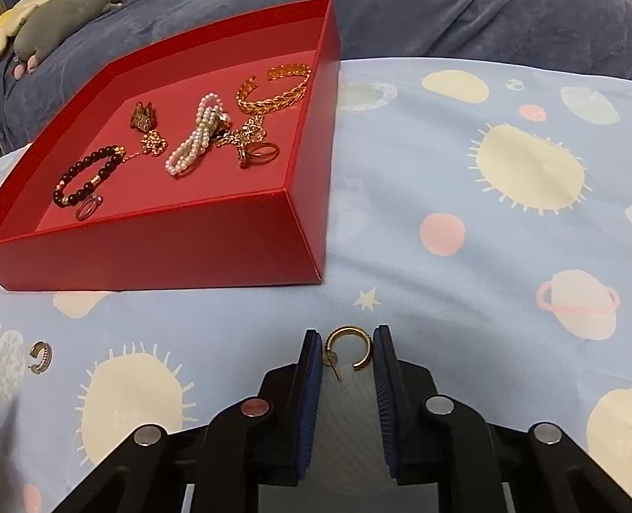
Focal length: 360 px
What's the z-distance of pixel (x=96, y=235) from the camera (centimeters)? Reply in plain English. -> From where the picture was taken, pixel (x=96, y=235) is about 12.1 centimeters away.
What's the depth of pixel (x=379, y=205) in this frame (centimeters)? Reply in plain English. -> Looking through the camera, pixel (x=379, y=205) is about 16.1 centimeters away.
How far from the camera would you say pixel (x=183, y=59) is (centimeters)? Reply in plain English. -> Pixel (x=183, y=59) sits 28.5 centimeters from the camera.
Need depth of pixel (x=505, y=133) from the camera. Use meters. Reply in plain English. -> In this image, the depth of pixel (x=505, y=133) is roughly 0.177 meters.
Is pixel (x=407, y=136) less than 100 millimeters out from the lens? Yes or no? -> No.
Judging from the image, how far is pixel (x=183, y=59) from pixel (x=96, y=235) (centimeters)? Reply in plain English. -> A straight line from pixel (x=183, y=59) to pixel (x=96, y=235) would be 24.4 centimeters long.
